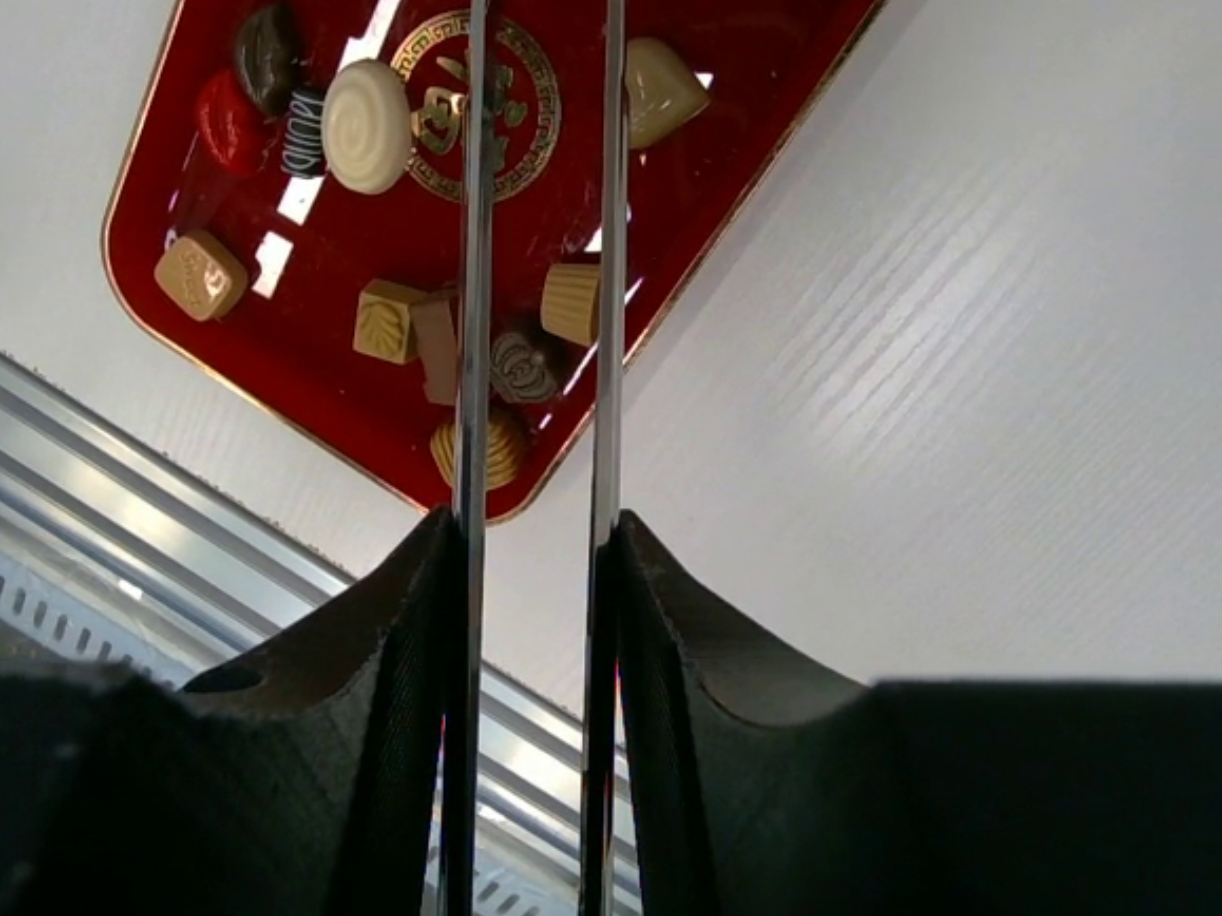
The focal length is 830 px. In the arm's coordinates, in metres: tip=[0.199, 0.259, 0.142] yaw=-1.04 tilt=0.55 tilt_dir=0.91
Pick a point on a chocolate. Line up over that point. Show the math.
Chocolate: at (266, 49)
Going straight down, the gripper lands at: (620, 358)
Offset right in the image ≈ -0.109 m
Offset up in the image ≈ 0.086 m
Image right, in the arm's axes = (cos(yaw), sin(yaw)) = (cos(-1.04), sin(-1.04)) = (0.506, -0.862)
Image up, in the arm's axes = (-sin(yaw), cos(yaw)) = (0.862, 0.506)
Move = offset right × image right + offset up × image up = -0.109 × (0.506, -0.862) + 0.086 × (0.862, 0.506) = (0.019, 0.137) m
New position = tip + move = (0.199, 0.259) + (0.019, 0.137) = (0.218, 0.396) m
Length of the move = √(0.019² + 0.137²) = 0.138 m
Already lined up (within 0.02 m)? 0.138 ≥ 0.02, so no
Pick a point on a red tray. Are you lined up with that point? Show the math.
Red tray: at (765, 13)
Going straight down, the gripper lands at: (620, 358)
Offset right in the image ≈ 0.033 m
Offset up in the image ≈ 0.094 m
Image right, in the arm's axes = (cos(yaw), sin(yaw)) = (cos(-1.04), sin(-1.04)) = (0.506, -0.862)
Image up, in the arm's axes = (-sin(yaw), cos(yaw)) = (0.862, 0.506)
Move = offset right × image right + offset up × image up = 0.033 × (0.506, -0.862) + 0.094 × (0.862, 0.506) = (0.098, 0.019) m
New position = tip + move = (0.199, 0.259) + (0.098, 0.019) = (0.297, 0.278) m
Length of the move = √(0.098² + 0.019²) = 0.100 m
Lined up (within 0.02 m)? 0.100 ≥ 0.02, so no
